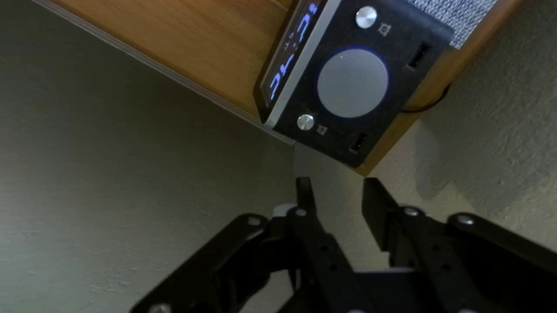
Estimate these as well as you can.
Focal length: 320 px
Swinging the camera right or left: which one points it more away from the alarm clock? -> Left
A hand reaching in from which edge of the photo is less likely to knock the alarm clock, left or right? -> Left
